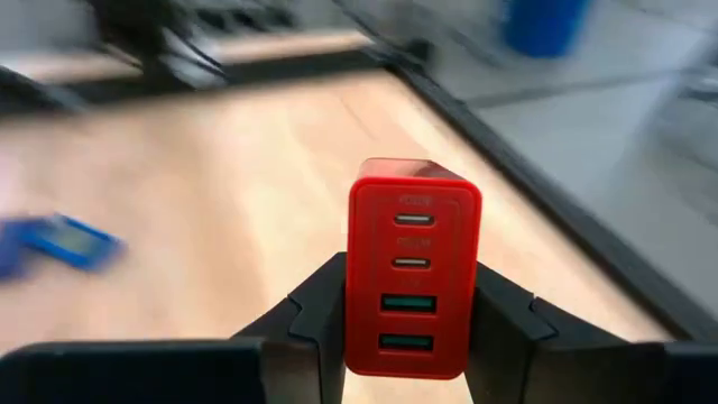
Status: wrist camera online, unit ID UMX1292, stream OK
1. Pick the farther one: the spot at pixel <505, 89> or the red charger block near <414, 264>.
the spot at pixel <505, 89>
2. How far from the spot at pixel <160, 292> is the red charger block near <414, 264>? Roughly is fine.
approximately 29 cm
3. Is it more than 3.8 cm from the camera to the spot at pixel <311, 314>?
yes
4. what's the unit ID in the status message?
UMX1292
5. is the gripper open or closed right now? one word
Closed
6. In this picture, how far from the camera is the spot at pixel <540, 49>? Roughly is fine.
approximately 286 cm
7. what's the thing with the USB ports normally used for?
Charging electronic devices
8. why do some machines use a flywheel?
A flywheel stores rotational energy and helps keep the machine's speed steady.
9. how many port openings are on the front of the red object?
There are four port openings on its front.
